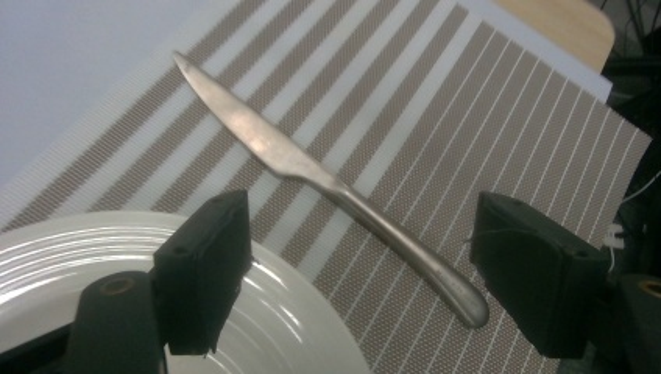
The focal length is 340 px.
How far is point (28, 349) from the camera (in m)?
0.054
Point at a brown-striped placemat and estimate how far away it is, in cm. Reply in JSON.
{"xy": [498, 133], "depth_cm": 22.9}
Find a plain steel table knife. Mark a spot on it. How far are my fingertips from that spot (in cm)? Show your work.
Where the fingertips would meet: at (356, 206), depth: about 11.2 cm
Plain steel table knife: at (328, 181), depth: about 19.7 cm
Forward = object depth - fingertip depth = 19.7 - 11.2 = 8.5 cm
Right of the fingertips: about -1.0 cm
Down from the fingertips: about -1.0 cm
Straight-line distance = sqrt(forward^2 + right^2 + down^2) = sqrt(8.5^2 + (-1.0)^2 + (-1.0)^2) = 8.6 cm
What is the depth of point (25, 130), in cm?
17.6
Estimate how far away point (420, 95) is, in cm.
22.5
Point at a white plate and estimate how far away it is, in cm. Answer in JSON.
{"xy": [70, 257], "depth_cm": 14.0}
